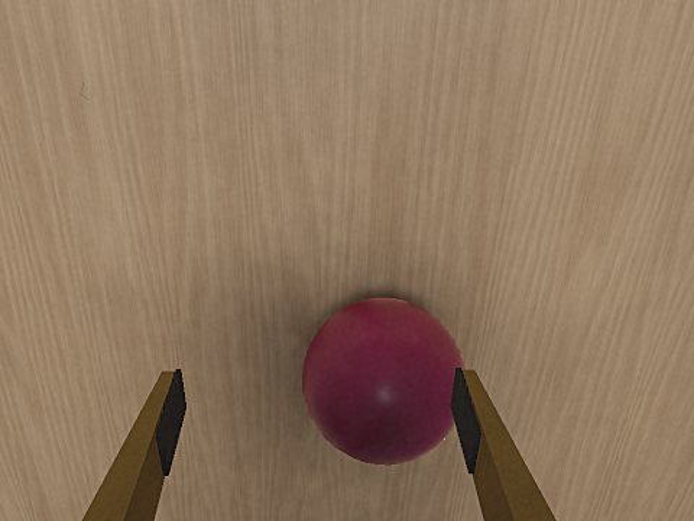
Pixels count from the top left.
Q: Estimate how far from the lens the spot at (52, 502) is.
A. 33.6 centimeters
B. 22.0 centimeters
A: A.
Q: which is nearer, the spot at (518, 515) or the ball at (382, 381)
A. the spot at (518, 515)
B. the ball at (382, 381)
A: A.
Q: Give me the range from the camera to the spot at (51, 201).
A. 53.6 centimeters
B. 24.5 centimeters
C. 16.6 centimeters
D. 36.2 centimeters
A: B.
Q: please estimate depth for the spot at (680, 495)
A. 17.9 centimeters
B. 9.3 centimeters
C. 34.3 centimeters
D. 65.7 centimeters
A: C.
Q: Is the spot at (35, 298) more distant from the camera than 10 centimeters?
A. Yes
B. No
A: A.
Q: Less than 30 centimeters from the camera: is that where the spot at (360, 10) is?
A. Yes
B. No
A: A.
